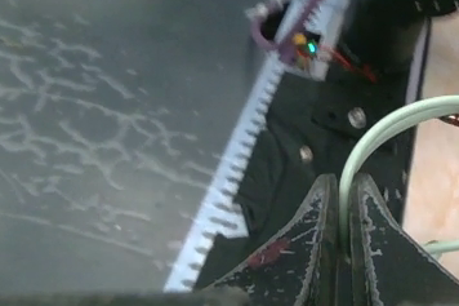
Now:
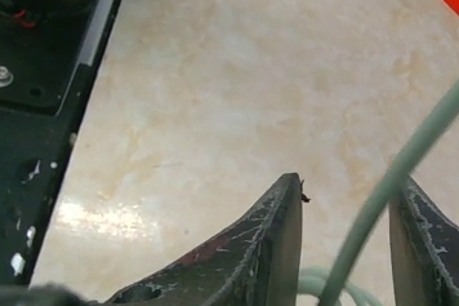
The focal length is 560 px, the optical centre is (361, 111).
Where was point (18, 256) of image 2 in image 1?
hidden
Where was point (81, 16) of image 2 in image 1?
[406, 72]
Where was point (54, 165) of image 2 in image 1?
[397, 195]
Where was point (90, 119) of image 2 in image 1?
[418, 159]
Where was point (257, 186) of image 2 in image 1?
out of view
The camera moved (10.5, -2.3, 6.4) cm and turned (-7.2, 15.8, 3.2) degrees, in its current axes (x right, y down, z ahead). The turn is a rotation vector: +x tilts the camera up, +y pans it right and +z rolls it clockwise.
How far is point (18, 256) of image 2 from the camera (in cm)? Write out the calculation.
Same point in image 1: hidden, so can't triangulate
Depth by eye ≈ 30.4 cm
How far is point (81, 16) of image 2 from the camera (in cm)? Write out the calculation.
Same point in image 1: (406, 72)
Lens distortion: small
Corrected for the turn = (406, 72) rotated by (7.2, -15.8, -3.2) degrees = (245, 0)
Disparity in x = 245 - 81 = 164 px
Pixels from centre = 245 - 361 = -116 px
Depth = (focal length · move right - pixels from centre · move ahead) / disparity = (560 · 10.5 - (-116) · 6.4) / 164 = (5880 - (-742.4)) / 164 = 6622.4 / 164 = 40.4 cm
